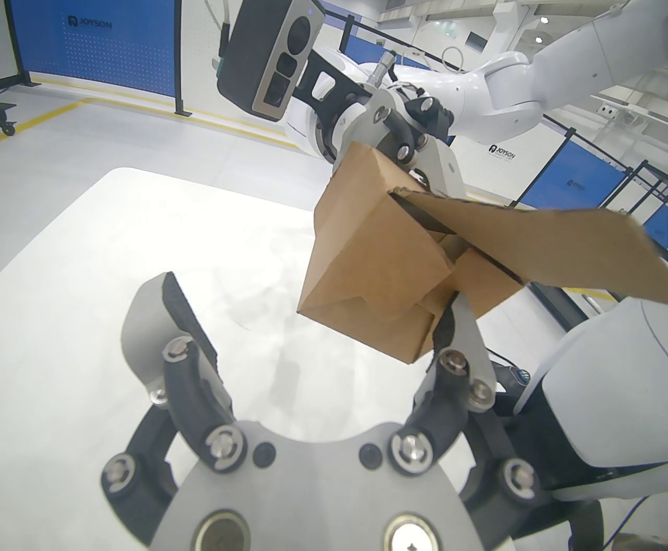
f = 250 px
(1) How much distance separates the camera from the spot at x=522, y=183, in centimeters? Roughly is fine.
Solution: 320 centimeters
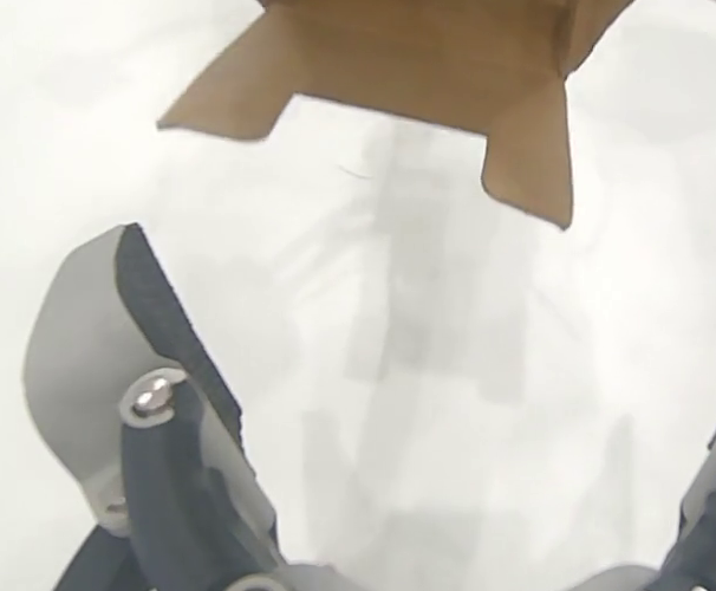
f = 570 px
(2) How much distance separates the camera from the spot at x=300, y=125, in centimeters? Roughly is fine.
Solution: 32 centimeters
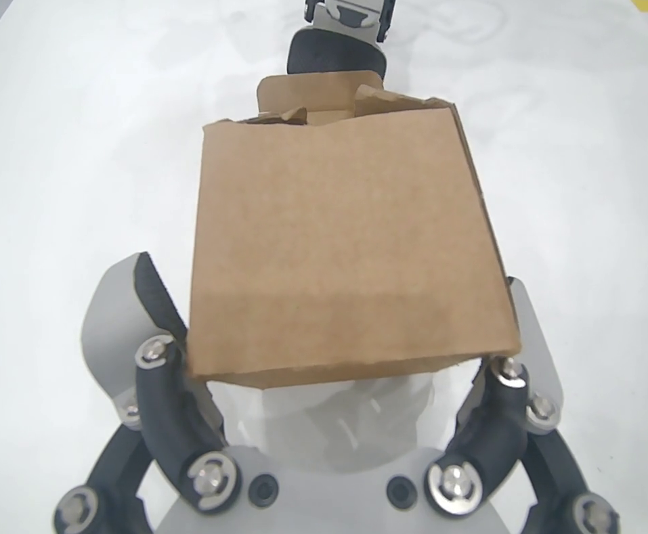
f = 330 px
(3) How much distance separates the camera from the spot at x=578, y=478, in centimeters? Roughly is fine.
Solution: 7 centimeters
